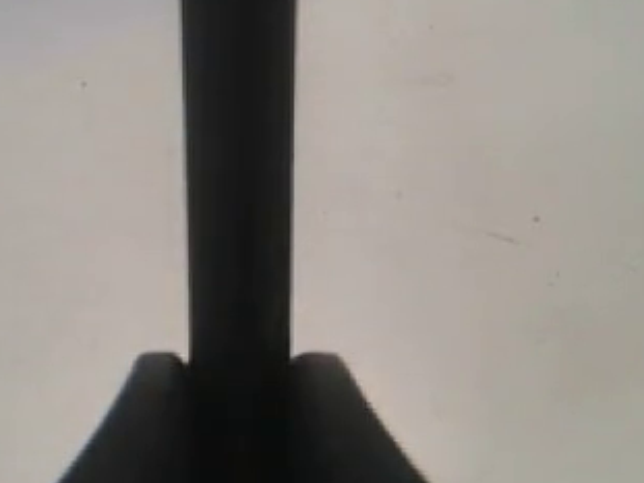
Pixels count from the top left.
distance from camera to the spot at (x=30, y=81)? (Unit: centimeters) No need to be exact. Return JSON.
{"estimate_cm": 17}
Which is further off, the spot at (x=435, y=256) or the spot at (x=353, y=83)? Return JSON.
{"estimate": "spot at (x=435, y=256)"}
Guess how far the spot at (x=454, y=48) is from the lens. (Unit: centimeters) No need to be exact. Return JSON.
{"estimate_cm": 18}
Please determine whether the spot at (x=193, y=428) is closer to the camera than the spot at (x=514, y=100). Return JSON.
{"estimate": true}
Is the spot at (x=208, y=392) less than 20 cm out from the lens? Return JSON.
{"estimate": true}
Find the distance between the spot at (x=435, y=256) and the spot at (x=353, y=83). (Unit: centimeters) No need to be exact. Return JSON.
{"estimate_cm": 5}
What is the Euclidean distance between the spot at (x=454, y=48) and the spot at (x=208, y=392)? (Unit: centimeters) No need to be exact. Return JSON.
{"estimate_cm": 10}
